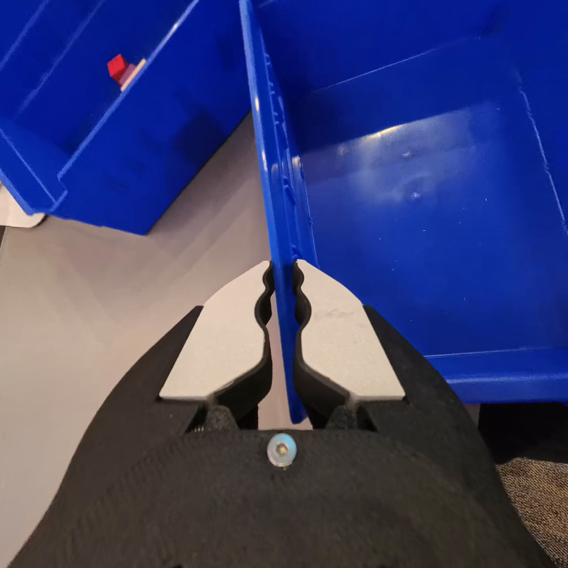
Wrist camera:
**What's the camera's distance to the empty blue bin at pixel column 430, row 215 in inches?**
7.4 inches

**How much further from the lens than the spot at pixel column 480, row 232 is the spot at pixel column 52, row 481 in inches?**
3.5 inches

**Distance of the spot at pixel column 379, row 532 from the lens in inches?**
1.5 inches

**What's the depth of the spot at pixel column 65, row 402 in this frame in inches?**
10.8 inches

